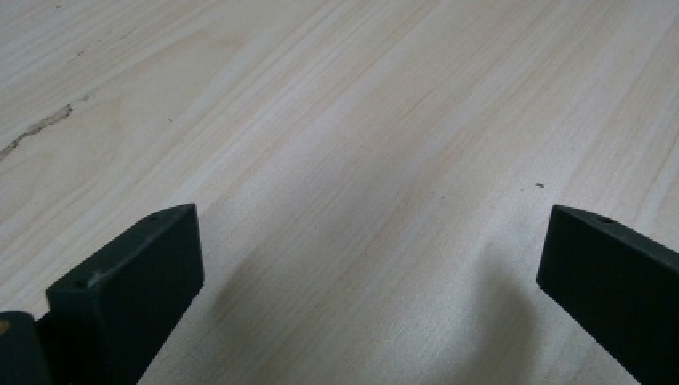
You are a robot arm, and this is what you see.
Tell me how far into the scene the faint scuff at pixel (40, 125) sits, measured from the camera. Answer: 0.130 meters
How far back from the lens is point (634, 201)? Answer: 0.113 meters
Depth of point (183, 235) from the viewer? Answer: 0.078 meters
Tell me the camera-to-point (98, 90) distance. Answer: 0.136 meters
